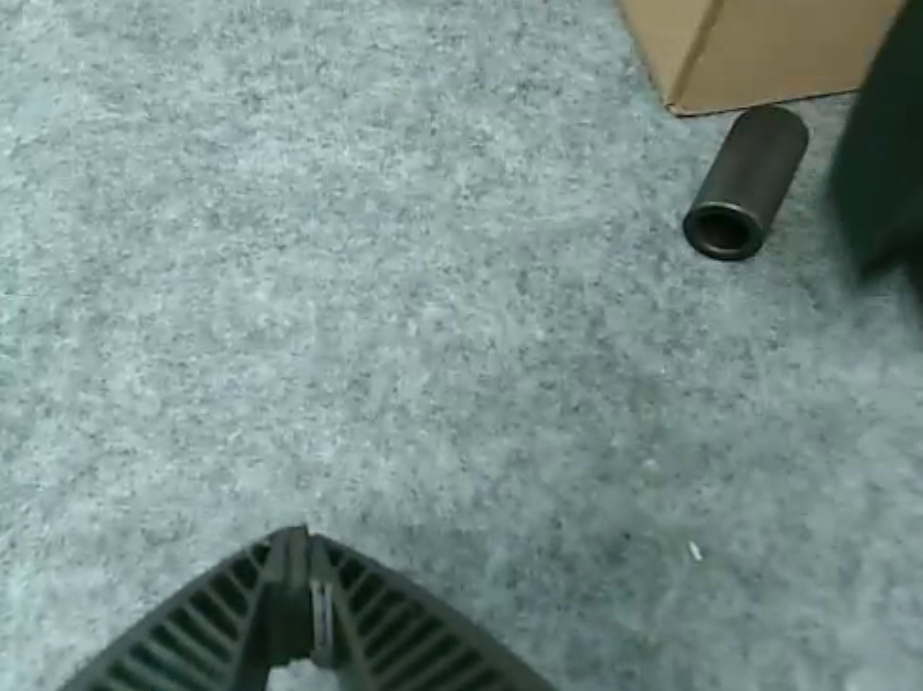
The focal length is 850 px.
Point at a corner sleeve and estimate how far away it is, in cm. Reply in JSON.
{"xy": [744, 182], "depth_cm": 19.3}
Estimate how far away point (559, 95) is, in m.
0.223
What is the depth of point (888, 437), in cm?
18.4
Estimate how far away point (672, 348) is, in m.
0.192
